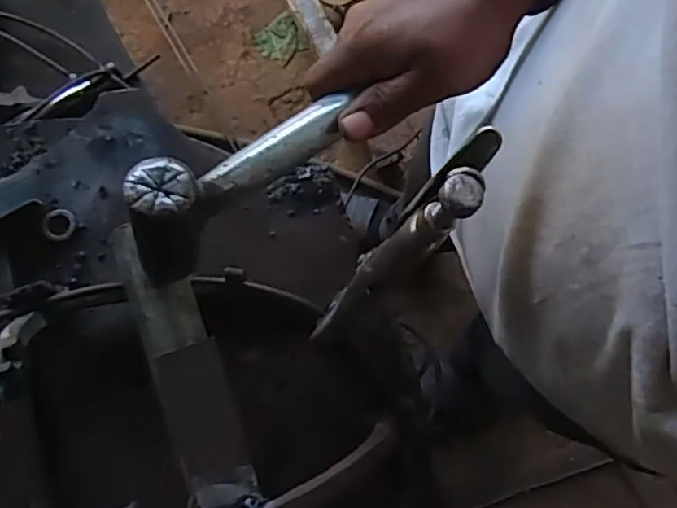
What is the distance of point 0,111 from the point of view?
67.4 centimetres

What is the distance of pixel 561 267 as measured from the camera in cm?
25.3

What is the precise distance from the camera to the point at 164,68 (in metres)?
1.225

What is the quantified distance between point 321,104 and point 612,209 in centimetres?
16.2

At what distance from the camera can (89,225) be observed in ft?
1.235

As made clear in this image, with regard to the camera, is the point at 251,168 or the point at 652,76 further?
the point at 251,168

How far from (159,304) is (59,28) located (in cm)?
50.3

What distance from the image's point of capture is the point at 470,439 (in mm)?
1266

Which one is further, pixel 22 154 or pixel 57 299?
pixel 22 154

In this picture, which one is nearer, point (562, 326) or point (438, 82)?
point (562, 326)

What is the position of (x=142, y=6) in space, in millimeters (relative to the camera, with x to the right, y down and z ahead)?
(-391, -495, 1238)

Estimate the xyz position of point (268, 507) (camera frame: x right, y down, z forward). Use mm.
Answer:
(-29, 104, 267)

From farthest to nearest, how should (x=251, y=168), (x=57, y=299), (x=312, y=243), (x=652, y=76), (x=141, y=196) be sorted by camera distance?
(x=312, y=243) → (x=57, y=299) → (x=251, y=168) → (x=141, y=196) → (x=652, y=76)

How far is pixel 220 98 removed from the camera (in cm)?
123.3

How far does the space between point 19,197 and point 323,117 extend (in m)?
0.191

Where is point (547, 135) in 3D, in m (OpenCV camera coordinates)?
(0.087, -0.049, 0.254)

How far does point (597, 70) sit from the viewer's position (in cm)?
23.4

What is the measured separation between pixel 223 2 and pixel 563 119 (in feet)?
3.803

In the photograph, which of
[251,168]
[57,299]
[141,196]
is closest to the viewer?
[141,196]

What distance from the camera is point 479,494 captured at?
121.3cm

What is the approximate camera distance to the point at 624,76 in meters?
0.223

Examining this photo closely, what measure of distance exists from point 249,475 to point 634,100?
216 millimetres

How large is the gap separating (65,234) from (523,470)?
1.101 metres
